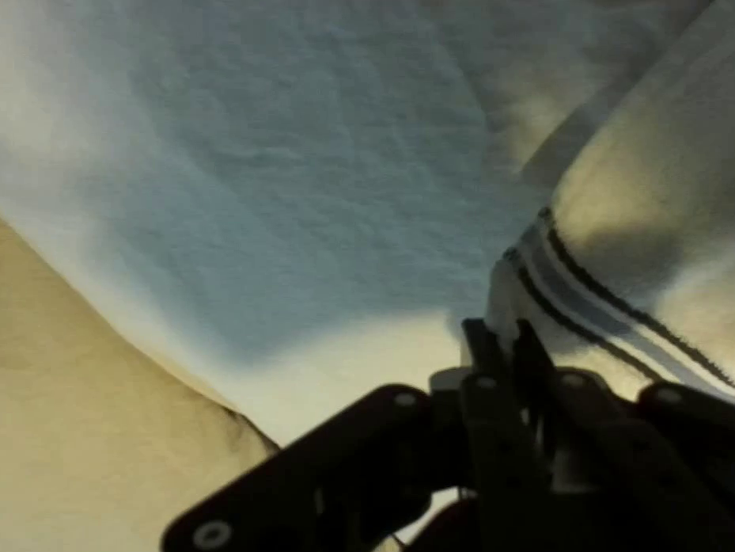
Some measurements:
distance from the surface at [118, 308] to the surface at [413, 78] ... 0.171 m
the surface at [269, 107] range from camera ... 0.179 m
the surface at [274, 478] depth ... 0.097 m
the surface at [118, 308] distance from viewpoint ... 0.263 m
